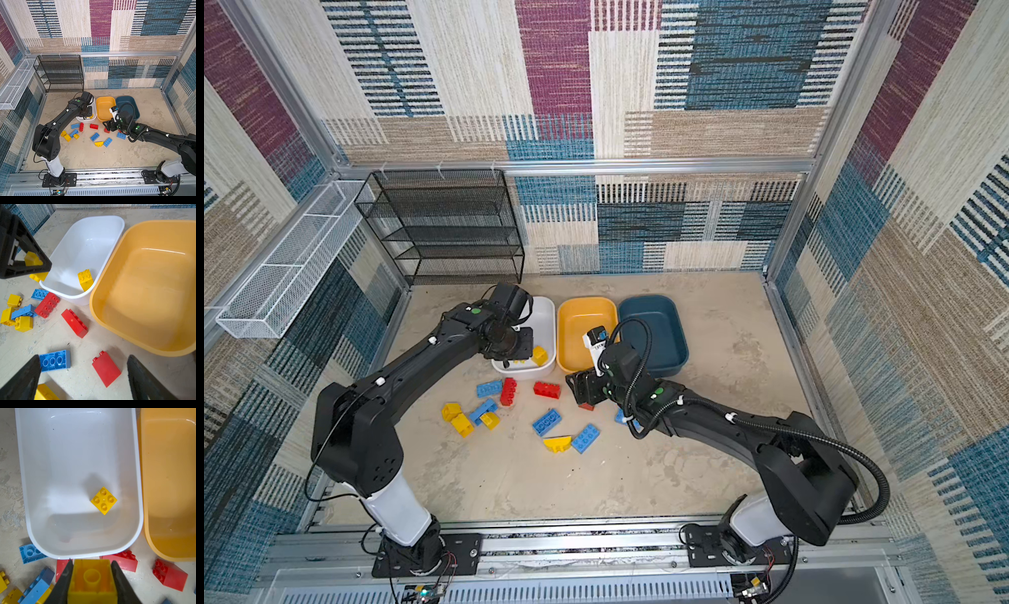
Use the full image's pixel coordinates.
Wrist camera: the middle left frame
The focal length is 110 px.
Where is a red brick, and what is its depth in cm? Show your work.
Position in the image: (106, 368)
Edges: (97, 374), (114, 362)
Size in the image = √((114 - 97)² + (374 - 362)²) = 21 px
Real size ≈ 3.3 cm
Distance from the camera = focal length · real size / size in the image = 110 · 3.3 / 21 = 17.3 cm
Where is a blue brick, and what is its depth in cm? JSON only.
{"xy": [54, 360], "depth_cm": 23.4}
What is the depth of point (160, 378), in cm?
18.0
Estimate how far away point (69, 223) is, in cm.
48.4
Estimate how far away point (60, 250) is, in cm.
32.1
